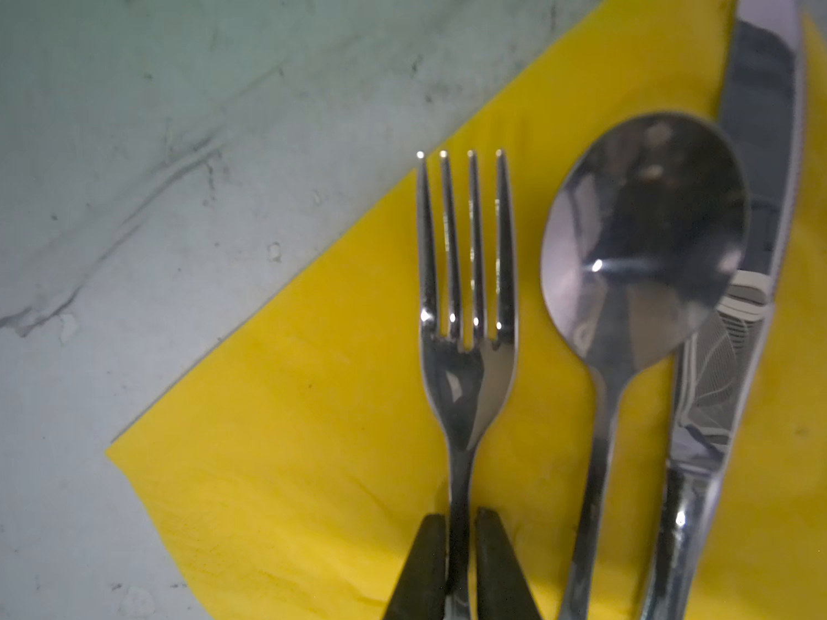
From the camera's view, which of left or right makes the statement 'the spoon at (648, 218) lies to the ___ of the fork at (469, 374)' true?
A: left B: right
B

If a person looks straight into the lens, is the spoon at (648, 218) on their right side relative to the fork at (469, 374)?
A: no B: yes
A

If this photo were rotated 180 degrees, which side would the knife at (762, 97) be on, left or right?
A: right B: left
B

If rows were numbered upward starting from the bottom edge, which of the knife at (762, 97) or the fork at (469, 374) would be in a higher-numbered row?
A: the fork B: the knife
B

